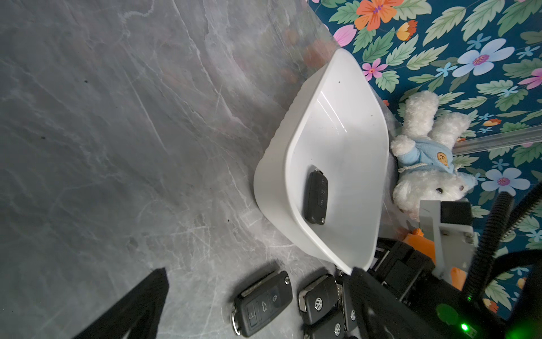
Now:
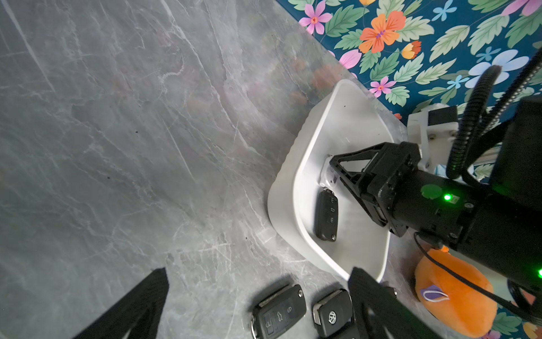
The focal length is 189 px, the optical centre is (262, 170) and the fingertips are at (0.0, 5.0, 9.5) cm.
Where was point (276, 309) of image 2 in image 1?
[260, 298]
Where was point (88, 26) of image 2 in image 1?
out of view
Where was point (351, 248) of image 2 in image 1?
[339, 231]
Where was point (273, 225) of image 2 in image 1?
[259, 207]
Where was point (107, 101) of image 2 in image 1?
[41, 34]
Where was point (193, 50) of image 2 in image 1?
out of view
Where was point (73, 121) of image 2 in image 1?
out of view
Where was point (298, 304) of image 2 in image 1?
[284, 291]
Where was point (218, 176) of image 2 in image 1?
[197, 148]
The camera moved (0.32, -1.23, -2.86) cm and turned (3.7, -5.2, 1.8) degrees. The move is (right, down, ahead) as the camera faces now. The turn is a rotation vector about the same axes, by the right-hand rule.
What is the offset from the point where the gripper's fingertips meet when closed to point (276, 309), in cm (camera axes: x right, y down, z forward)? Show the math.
In image 1: (260, 298)
Lens distortion: small
Without the rotation = (260, 298) rotated by (-3.7, 5.2, -1.8) degrees = (282, 317)
Disparity in y = 317 - 309 = 8 px, too small to triangulate
Estimated depth ≈ 19.3 cm
Right of the camera ≈ 1.5 cm
Down from the camera ≈ 13.2 cm
Offset = (right, down, depth) - fingertips = (1.5, 13.2, 19.3) - (0.0, 5.0, 9.5) = (1.5, 8.2, 9.8) cm
Between the fingers? no
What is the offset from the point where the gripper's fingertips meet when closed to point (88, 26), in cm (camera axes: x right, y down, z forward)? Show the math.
In image 1: out of view, so can't triangulate
Estimated depth ≈ 17.5 cm
Right of the camera ≈ -16.1 cm
Down from the camera ≈ -12.5 cm
Offset = (right, down, depth) - fingertips = (-16.1, -12.5, 17.5) - (0.0, 5.0, 9.5) = (-16.1, -17.5, 8.0) cm
Between the fingers? no
